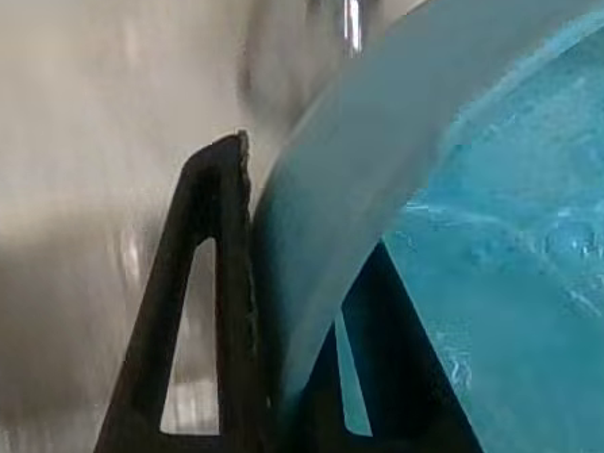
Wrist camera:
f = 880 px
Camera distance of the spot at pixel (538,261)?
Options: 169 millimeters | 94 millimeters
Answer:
169 millimeters
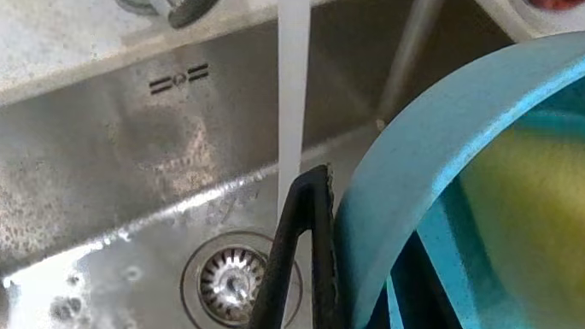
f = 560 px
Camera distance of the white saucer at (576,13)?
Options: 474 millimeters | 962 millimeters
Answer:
474 millimeters
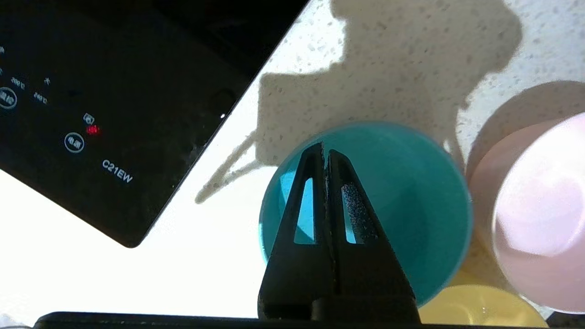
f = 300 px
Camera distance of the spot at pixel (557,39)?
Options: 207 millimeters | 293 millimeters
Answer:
207 millimeters
